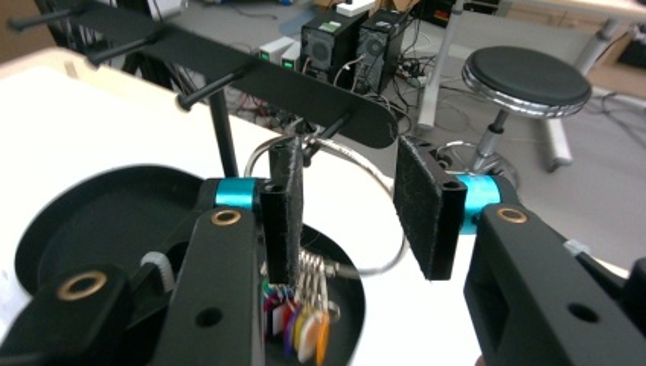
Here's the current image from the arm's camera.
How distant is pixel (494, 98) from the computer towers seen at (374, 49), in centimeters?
81 cm
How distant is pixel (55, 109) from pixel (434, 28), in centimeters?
251 cm
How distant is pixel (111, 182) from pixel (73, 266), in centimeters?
9 cm
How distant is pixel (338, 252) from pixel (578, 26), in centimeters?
183 cm
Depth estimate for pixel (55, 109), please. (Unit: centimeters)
44 cm
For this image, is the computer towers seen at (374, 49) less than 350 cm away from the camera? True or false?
True
